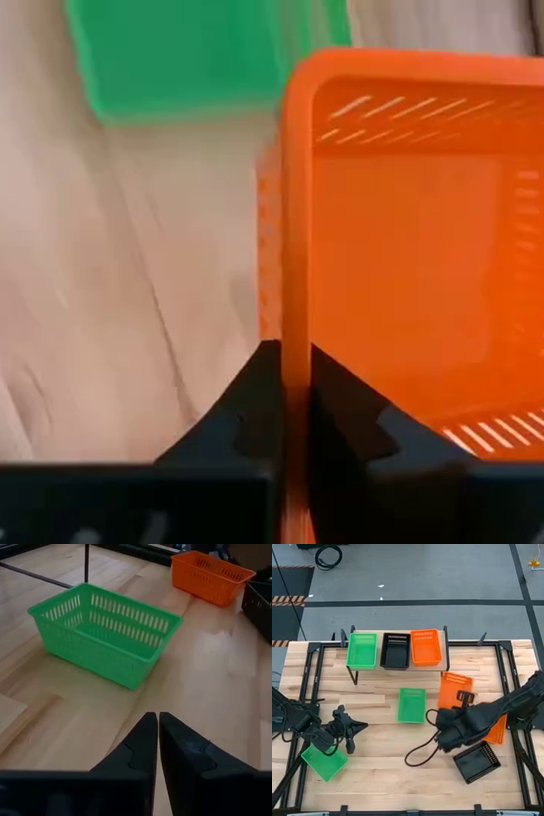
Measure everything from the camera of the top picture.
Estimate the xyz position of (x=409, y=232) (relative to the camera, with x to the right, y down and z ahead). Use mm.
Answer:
(52, -15, 191)

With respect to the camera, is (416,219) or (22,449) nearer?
(416,219)

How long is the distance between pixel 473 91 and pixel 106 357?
244mm

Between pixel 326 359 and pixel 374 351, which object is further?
pixel 374 351

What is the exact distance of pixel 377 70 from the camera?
0.081m

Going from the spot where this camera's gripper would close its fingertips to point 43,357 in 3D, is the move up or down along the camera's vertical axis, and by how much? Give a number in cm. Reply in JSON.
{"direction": "down", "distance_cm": 2.8}

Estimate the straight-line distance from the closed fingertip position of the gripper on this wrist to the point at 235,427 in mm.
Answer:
45

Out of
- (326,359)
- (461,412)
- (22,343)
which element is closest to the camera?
(326,359)

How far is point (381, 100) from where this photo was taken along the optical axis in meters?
0.100

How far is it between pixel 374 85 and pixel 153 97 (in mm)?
223

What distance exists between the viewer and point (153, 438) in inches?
11.65

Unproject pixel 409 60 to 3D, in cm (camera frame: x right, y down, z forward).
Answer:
(2.3, -3.5, 8.2)

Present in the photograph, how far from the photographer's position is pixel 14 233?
251 mm

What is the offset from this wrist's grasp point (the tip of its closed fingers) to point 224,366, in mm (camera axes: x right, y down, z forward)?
(-36, 42, 206)

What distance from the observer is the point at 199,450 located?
0.194ft

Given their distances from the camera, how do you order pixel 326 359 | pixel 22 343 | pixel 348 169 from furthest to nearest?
pixel 22 343, pixel 348 169, pixel 326 359

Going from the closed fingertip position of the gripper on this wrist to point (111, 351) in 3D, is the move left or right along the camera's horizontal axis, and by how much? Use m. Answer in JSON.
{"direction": "left", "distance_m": 0.099}

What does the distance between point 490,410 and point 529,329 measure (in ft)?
0.122

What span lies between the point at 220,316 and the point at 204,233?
0.054 metres

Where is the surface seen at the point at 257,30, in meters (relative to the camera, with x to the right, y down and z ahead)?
(-0.009, -0.153, 0.311)

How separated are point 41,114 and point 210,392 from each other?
190mm

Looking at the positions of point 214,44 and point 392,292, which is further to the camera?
point 214,44

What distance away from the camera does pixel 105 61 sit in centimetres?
26.7

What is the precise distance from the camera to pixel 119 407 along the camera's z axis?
285mm

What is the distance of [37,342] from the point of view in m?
0.261

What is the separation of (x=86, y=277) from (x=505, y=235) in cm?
21.1

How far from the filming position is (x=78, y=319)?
27.0 cm
